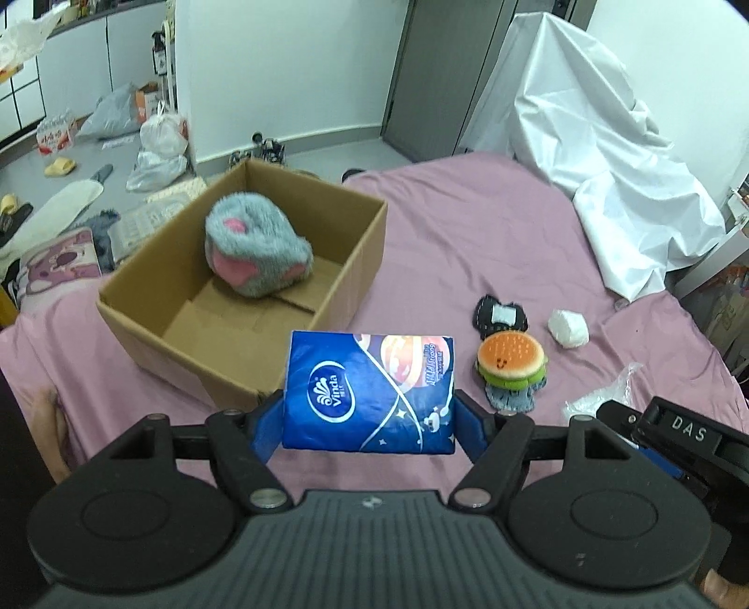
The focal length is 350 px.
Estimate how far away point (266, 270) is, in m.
0.28
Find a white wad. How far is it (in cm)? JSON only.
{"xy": [568, 328], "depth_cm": 31.3}
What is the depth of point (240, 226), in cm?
26.8
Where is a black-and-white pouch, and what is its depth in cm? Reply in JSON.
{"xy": [500, 314], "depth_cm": 32.1}
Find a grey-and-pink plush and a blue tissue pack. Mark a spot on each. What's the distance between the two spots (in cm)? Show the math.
Grey-and-pink plush: pixel (255, 251), depth ≈ 26.0 cm
Blue tissue pack: pixel (370, 389), depth ≈ 12.6 cm
Gap in the image plane ≈ 11.8 cm
Depth gap = 26.0 - 12.6 = 13.4 cm
Distance = √(gap in the image plane² + depth gap²) = √(11.8² + 13.4²) = 17.9 cm
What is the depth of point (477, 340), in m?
0.32
